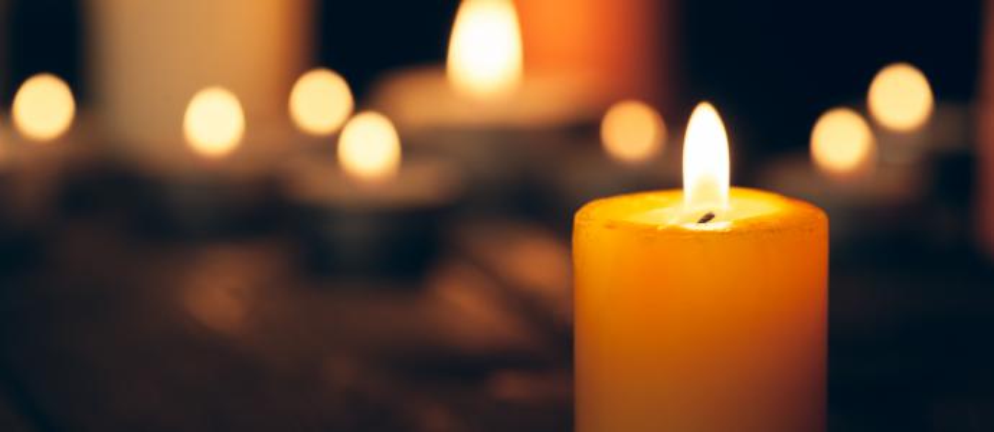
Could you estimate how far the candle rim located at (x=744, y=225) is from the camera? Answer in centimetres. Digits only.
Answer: 38.5
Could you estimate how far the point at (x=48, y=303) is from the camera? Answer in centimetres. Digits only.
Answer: 54.2
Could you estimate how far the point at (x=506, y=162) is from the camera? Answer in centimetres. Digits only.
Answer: 64.9
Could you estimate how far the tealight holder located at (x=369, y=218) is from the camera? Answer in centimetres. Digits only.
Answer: 56.5
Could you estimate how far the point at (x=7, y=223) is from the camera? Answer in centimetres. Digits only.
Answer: 58.3
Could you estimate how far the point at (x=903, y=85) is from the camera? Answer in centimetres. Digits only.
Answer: 64.5
